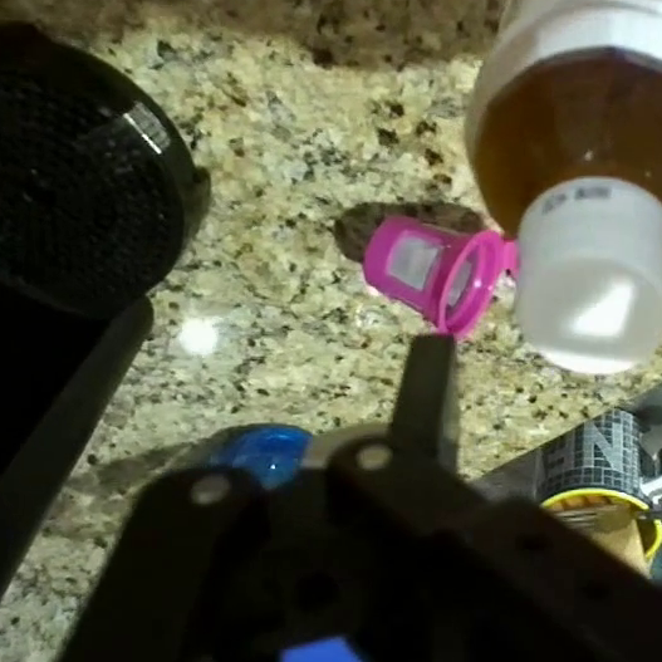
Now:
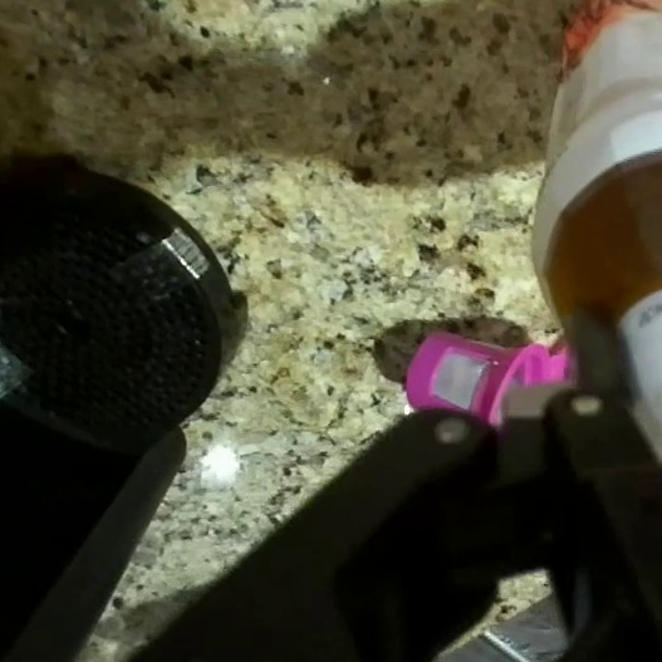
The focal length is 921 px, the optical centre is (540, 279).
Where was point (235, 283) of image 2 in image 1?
[198, 159]
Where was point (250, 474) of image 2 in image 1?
[216, 343]
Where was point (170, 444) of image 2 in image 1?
[137, 312]
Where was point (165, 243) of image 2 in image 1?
[126, 117]
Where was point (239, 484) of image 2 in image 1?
[205, 352]
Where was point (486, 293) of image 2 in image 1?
[444, 179]
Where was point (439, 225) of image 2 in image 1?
[397, 110]
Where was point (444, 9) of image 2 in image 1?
out of view
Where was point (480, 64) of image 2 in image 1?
out of view
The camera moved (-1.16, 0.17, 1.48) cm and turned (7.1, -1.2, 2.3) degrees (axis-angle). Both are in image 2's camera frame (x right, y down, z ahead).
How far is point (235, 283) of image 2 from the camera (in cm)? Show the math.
In image 1: (198, 159)
Lens distortion: small
Without the rotation = (198, 159) rotated by (-7.1, 1.2, -2.3) degrees = (220, 287)
Parallax in x = 220 - 235 = -15 px
Pixels from centre = 220 - 540 = -320 px
Depth = (focal length * move right - pixels from centre * move ahead) / parallax = (921 * (-1.16) - (-320) * 1.48) / (-15) = (-1068.36 - (-473.6)) / (-15) = -594.76 / (-15) = 39.7 cm
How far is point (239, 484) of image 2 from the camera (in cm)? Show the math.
In image 1: (205, 352)
Lens distortion: small
Without the rotation = (205, 352) rotated by (-7.1, 1.2, -2.3) degrees = (226, 481)
Parallax in x = 226 - 239 = -13 px
Pixels from centre = 226 - 540 = -314 px
Depth = (focal length * move right - pixels from centre * move ahead) / parallax = (921 * (-1.16) - (-314) * 1.48) / (-13) = (-1068.36 - (-464.72)) / (-13) = -603.64 / (-13) = 46.4 cm
